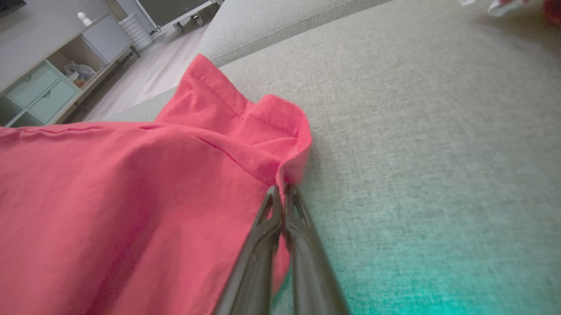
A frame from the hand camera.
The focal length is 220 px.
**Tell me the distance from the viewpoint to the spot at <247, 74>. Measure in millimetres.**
Around 212 mm

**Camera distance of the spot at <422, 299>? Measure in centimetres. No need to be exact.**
Around 7 cm

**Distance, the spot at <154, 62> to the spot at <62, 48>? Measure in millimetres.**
Around 863 mm

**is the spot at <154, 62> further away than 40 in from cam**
Yes

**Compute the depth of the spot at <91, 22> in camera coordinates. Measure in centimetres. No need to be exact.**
Around 198 cm

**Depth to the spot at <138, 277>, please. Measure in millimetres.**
Around 99 mm

